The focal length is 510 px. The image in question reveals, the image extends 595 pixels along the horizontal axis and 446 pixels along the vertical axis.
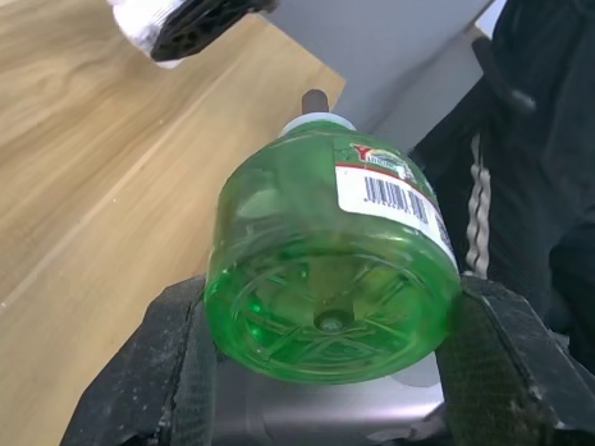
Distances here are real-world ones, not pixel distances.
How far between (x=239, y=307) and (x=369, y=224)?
2.6cm

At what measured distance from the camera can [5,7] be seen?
349 millimetres

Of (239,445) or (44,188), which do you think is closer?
(44,188)

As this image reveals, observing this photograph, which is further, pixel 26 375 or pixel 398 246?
pixel 26 375

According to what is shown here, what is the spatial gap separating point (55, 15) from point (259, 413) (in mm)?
330

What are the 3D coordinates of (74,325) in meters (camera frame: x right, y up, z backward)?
(-0.112, -0.051, -0.247)

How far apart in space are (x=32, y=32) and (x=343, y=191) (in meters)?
0.352

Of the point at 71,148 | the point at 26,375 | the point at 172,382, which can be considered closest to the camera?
the point at 172,382

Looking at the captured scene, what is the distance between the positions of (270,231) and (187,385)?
0.026 metres

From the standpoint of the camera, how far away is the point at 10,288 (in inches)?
9.41

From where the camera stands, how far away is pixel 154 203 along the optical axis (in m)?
0.322

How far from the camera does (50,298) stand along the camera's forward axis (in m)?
0.248

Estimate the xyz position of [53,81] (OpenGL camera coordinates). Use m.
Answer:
(-0.162, 0.094, -0.332)

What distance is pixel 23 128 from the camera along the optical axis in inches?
11.70

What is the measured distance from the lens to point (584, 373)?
0.065 m

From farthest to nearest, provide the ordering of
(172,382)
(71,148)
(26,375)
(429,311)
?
(71,148) > (26,375) > (429,311) > (172,382)

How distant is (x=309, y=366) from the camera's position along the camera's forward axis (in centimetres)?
9.4

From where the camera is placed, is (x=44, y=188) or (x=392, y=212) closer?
(x=392, y=212)

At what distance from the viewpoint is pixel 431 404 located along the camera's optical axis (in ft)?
1.063

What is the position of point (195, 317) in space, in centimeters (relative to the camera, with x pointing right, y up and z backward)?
(-1.6, -1.5, -7.7)

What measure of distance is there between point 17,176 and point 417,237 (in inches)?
10.50

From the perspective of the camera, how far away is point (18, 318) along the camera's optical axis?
0.766ft

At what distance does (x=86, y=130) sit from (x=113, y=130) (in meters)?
0.019
